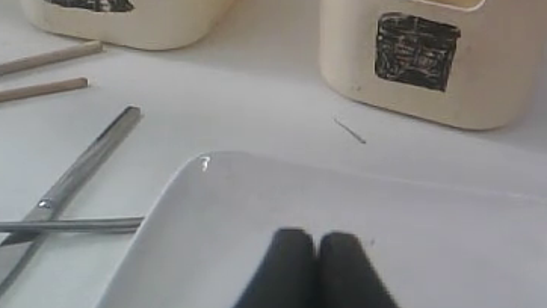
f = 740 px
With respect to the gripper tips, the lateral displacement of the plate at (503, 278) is 0.100 meters to the right.
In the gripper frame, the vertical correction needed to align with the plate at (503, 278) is 0.157 meters down.
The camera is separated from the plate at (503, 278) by 0.382 meters.
